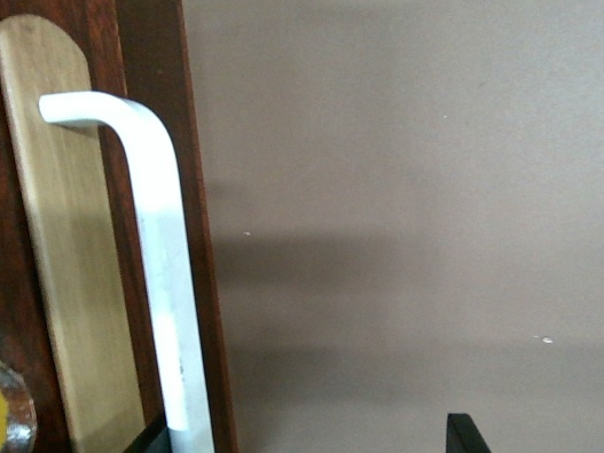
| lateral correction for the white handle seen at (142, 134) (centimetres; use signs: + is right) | -4.5 |
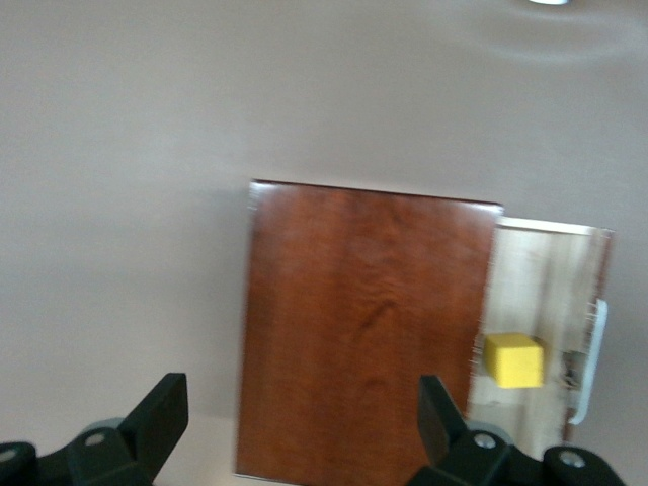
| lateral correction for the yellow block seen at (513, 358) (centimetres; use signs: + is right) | +23.2 |
